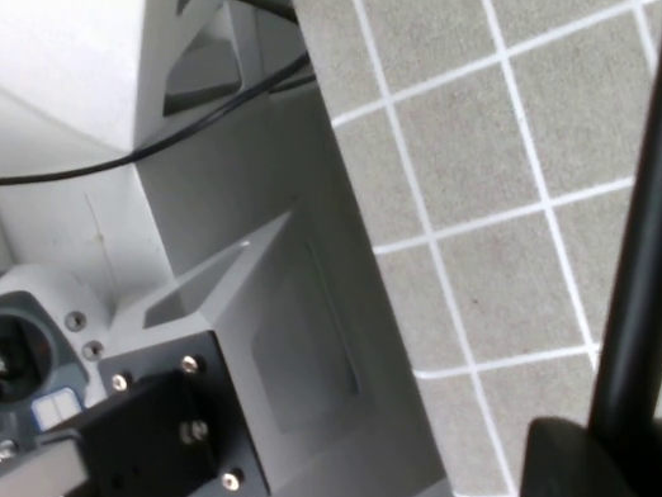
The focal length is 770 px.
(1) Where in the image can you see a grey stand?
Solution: (217, 278)
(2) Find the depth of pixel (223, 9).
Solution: 30.4 cm, roughly.
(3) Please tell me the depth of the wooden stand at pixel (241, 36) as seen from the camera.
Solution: No wooden stand in view, so I can't say.
